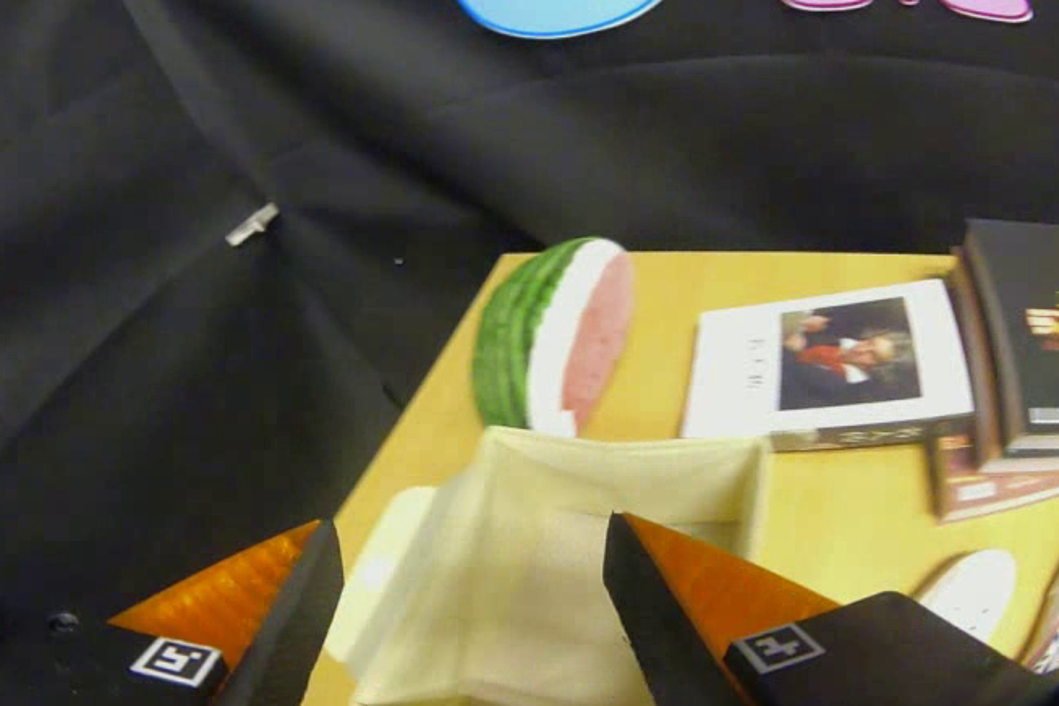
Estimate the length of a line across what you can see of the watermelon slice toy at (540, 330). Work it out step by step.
Real size ≈ 15.8 cm
Edges: (483, 317), (620, 349)
Size in pixels = sqrt((620 - 483)^2 + (349 - 317)^2) = 141 px
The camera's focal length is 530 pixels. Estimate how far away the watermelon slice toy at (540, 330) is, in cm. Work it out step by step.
Distance from the camera = focal length * real size / size in pixels = 530 * 15.8 / 141 = 59.4 cm
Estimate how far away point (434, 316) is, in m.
1.173
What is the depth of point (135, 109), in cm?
79.4
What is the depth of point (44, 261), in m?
0.678
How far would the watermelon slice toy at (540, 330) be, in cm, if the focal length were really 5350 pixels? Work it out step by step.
Distance from the camera = focal length * real size / size in pixels = 5350 * 15.8 / 141 = 599.5 cm
